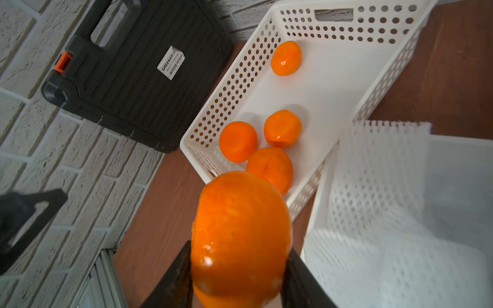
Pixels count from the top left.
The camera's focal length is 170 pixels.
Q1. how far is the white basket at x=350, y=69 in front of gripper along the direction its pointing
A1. ~25.0 centimetres.

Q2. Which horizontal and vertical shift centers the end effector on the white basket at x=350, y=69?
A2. 18.3 centimetres to the right, 7.3 centimetres up.

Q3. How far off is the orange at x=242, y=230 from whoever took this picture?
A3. ~7.0 centimetres.

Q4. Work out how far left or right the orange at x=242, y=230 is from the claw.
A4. 0.1 centimetres to the right.

